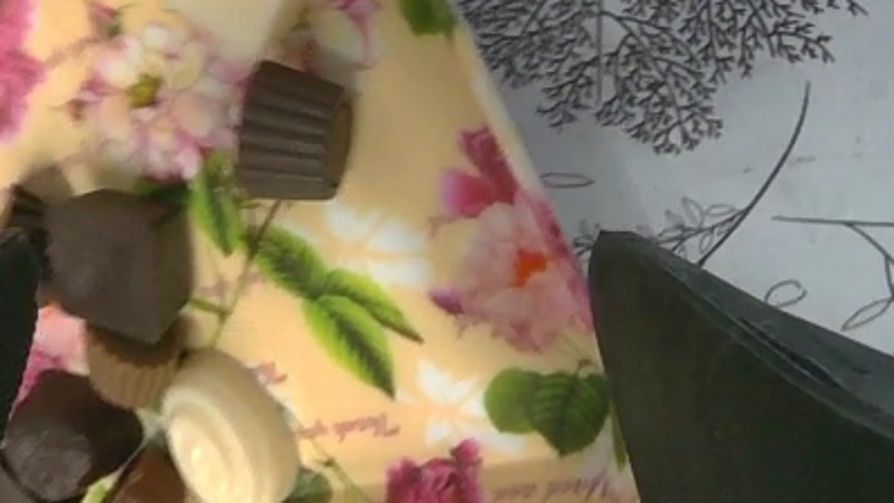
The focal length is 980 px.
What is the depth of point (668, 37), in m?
0.151
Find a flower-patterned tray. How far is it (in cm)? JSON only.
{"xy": [394, 297], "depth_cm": 18.8}
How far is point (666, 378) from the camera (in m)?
0.116
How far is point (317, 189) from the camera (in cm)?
17.5
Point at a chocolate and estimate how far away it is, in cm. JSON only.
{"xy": [295, 117], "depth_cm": 17.1}
